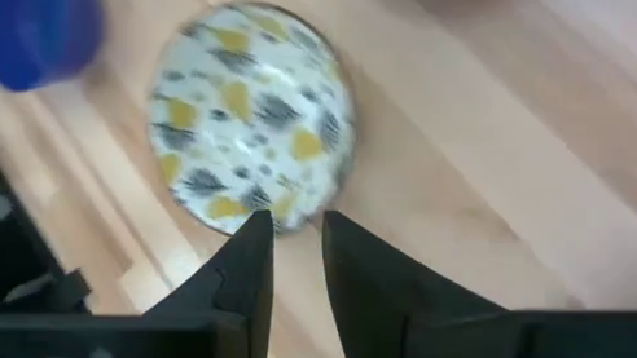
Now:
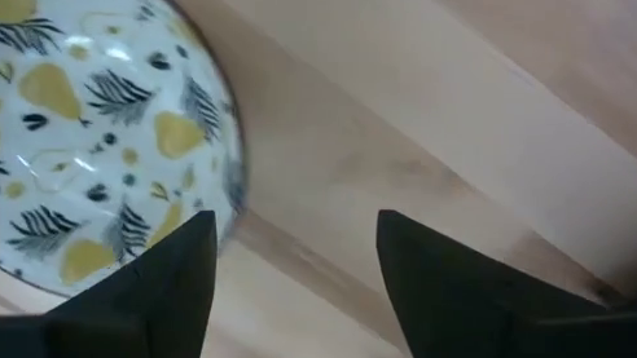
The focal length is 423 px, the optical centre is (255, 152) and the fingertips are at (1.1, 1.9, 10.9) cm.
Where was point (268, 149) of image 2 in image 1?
[371, 174]
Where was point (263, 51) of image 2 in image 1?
[385, 102]
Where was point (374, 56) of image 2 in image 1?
[460, 122]
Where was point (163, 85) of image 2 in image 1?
[308, 112]
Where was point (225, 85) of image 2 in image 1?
[354, 117]
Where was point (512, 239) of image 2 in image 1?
[546, 289]
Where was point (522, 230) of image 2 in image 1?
[556, 283]
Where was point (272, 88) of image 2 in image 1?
[385, 130]
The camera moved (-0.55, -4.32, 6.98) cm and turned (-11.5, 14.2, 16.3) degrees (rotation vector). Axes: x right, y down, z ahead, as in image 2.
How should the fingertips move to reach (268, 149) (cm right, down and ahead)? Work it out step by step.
Match in image 1: (371, 174)
Lens distortion: small
With the camera's turn undone = (371, 174) rotated by (11.5, -14.2, -16.3) degrees = (255, 72)
Shift in y = 72 - 149 = -77 px
Pixels from centre = 72 - 152 = -80 px
Depth = (focal length * move down - pixels from centre * move ahead) / shift = (423 * (-4.32) - (-80) * 6.98) / (-77) = (-1827.36 - (-558.4)) / (-77) = -1268.96 / (-77) = 16.5 cm
Right of the camera = (x - centre x) * depth / focal length = (268 - 255) * 16.5 / 423 = 0.5 cm
Down from the camera = (y - centre y) * depth / focal length = (149 - 152) * 16.5 / 423 = -0.1 cm
From the fingertips = (right, down, depth) - fingertips = (0.5, -0.1, 16.5) - (1.1, 1.9, 10.9) = (-0.6, -2.0, 5.6) cm
Between the fingers? no
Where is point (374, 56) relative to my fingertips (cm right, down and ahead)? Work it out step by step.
Match in image 1: (460, 122)
Lens distortion: small
With the camera's turn undone = (460, 122) rotated by (11.5, -14.2, -16.3) degrees = (322, 0)
Shift in y = 0 - 56 = -56 px
Pixels from centre = 0 - 152 = -152 px
Depth = (focal length * move down - pixels from centre * move ahead) / shift = (423 * (-4.32) - (-152) * 6.98) / (-56) = (-1827.36 - (-1060.96)) / (-56) = -766.4 / (-56) = 13.7 cm
Right of the camera = (x - centre x) * depth / focal length = (374 - 255) * 13.7 / 423 = 3.9 cm
Down from the camera = (y - centre y) * depth / focal length = (56 - 152) * 13.7 / 423 = -3.1 cm
From the fingertips = (right, down, depth) - fingertips = (3.9, -3.1, 13.7) - (1.1, 1.9, 10.9) = (2.8, -5.0, 2.8) cm
Between the fingers? no
